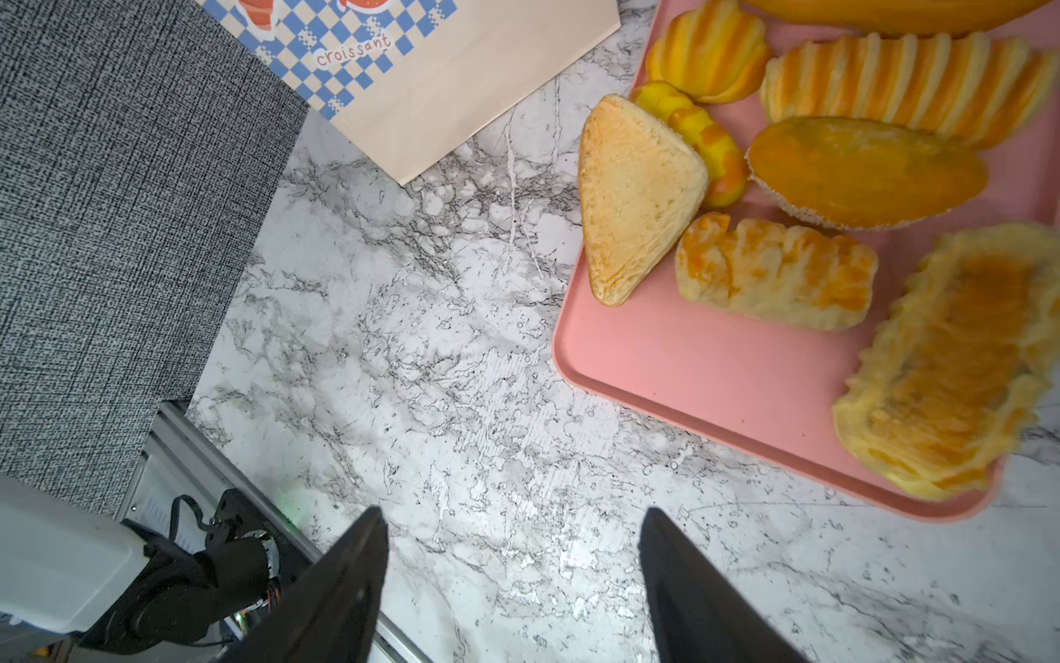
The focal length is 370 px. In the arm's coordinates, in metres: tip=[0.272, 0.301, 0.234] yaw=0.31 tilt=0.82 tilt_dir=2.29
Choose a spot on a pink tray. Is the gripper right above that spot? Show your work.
Pink tray: at (741, 380)
Spot straight below the gripper: (621, 461)
Gap right in the picture ≈ 0.090 m
Gap up in the picture ≈ 0.053 m
Picture right, in the arm's axes = (cos(yaw), sin(yaw)) = (cos(0.31), sin(0.31)) = (0.952, 0.305)
Picture up, in the arm's axes = (-sin(yaw), cos(yaw)) = (-0.305, 0.952)
Move = gap right × picture right + gap up × picture up = 0.090 × (0.952, 0.305) + 0.053 × (-0.305, 0.952) = (0.070, 0.078) m
New position = tip + move = (0.272, 0.301) + (0.070, 0.078) = (0.342, 0.379) m
Length of the move = √(0.070² + 0.078²) = 0.105 m
Lined up (within 0.02 m)? 0.105 ≥ 0.02, so no
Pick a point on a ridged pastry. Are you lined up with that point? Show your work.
Ridged pastry: at (947, 385)
Spot straight below the gripper: (621, 461)
Gap right in the picture ≈ 0.176 m
Gap up in the picture ≈ 0.042 m
Picture right, in the arm's axes = (cos(yaw), sin(yaw)) = (cos(0.31), sin(0.31)) = (0.952, 0.305)
Picture up, in the arm's axes = (-sin(yaw), cos(yaw)) = (-0.305, 0.952)
Move = gap right × picture right + gap up × picture up = 0.176 × (0.952, 0.305) + 0.042 × (-0.305, 0.952) = (0.155, 0.094) m
New position = tip + move = (0.272, 0.301) + (0.155, 0.094) = (0.427, 0.395) m
Length of the move = √(0.155² + 0.094²) = 0.181 m
Lined up (within 0.02 m)? 0.181 ≥ 0.02, so no
